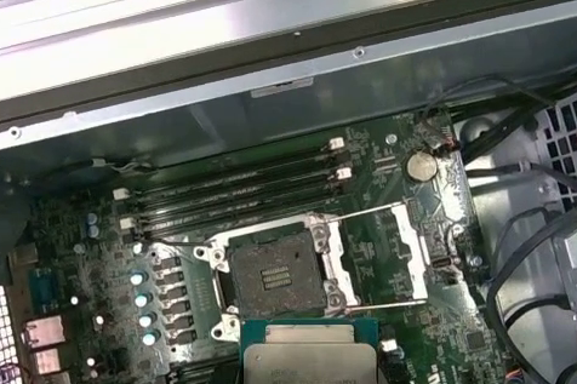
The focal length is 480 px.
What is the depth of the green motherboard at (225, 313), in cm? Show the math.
Physical size ≈ 28.4 cm
Edge pixels: (68, 342), (486, 266)
Size in pixels = √((486 - 68)² + (342 - 266)²) = 425 px
Depth = focal length · physical size / size in pixels = 480 · 28.4 / 425 = 32.1 cm
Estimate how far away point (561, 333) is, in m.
0.333
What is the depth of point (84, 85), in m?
0.186
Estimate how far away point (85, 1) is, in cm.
37.2
